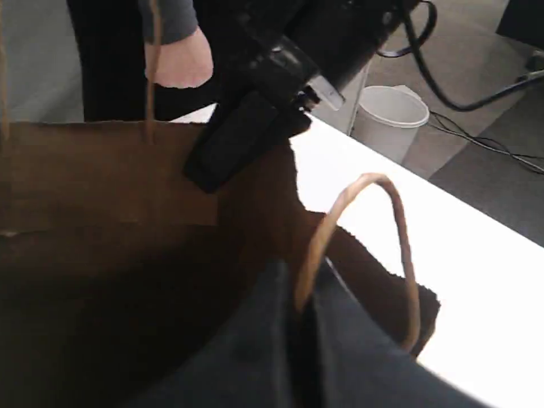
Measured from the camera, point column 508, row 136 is 2.90 m away.
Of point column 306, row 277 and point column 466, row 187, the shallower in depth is point column 306, row 277.
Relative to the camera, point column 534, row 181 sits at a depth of 2.53 m.
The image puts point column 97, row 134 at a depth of 0.33 m.
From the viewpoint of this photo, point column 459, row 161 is 2.59 m away.
